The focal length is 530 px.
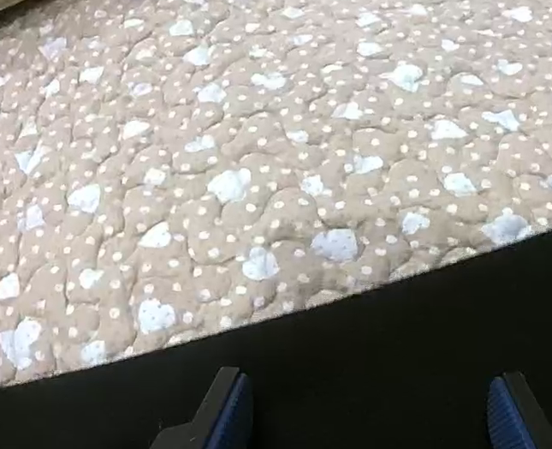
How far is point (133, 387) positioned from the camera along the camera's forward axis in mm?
128

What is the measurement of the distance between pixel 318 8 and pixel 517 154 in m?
0.144

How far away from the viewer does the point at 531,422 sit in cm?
8.7

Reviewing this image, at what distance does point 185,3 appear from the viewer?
0.935 ft

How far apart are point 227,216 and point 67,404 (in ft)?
0.287

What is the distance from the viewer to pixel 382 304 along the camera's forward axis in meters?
0.137

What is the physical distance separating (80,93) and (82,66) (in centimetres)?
2.4

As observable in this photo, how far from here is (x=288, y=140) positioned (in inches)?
8.19

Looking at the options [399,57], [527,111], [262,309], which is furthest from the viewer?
[399,57]

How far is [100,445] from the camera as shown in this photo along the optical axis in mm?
119

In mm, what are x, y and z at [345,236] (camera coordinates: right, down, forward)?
(23, 4, 176)

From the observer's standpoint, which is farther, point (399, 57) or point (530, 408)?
point (399, 57)

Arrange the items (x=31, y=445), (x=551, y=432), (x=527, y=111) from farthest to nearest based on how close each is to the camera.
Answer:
(x=527, y=111) → (x=31, y=445) → (x=551, y=432)

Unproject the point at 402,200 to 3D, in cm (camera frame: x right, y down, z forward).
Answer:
(4.5, -0.9, 18.3)

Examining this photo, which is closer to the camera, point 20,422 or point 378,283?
point 20,422

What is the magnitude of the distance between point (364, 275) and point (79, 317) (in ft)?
0.314

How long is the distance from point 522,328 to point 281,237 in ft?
0.282

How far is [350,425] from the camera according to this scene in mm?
118

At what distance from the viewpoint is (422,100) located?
0.700 ft

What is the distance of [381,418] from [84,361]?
9.5cm

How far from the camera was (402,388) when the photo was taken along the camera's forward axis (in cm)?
12.2

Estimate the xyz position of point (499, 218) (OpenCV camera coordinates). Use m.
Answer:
(0.077, -0.003, 0.171)

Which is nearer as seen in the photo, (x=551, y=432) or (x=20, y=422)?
(x=551, y=432)
